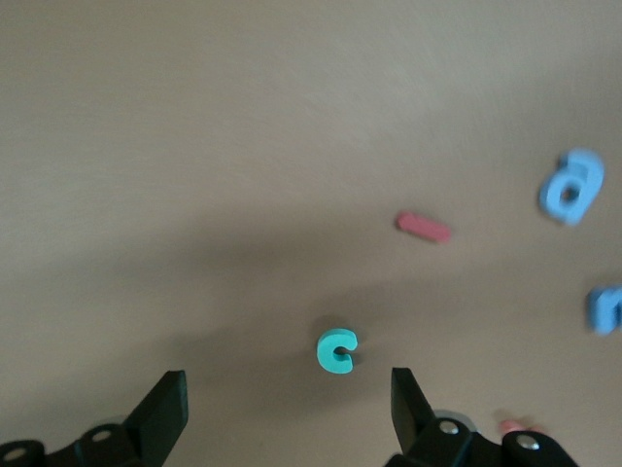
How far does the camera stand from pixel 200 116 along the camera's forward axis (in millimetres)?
198

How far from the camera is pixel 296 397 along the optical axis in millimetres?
229

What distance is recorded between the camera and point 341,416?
0.231m

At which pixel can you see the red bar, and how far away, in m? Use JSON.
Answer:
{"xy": [423, 227], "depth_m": 0.203}

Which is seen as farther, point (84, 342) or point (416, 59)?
point (84, 342)

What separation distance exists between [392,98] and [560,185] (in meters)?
0.101

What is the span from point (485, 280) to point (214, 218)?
6.17 inches

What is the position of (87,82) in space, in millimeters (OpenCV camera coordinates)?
(-118, -81, 195)

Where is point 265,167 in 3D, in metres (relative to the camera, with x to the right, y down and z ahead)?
(-0.026, -0.038, 0.203)

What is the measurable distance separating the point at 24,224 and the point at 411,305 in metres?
0.224

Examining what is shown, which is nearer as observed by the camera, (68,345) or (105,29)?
(105,29)

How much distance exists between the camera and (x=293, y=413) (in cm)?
23.1

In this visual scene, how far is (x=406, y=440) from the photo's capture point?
12.5 cm

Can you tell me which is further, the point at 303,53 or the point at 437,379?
the point at 437,379

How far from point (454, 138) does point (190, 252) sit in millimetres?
157

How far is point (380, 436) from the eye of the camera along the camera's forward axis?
0.233 metres

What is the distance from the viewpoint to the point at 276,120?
0.198 metres

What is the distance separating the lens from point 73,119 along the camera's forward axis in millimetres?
199
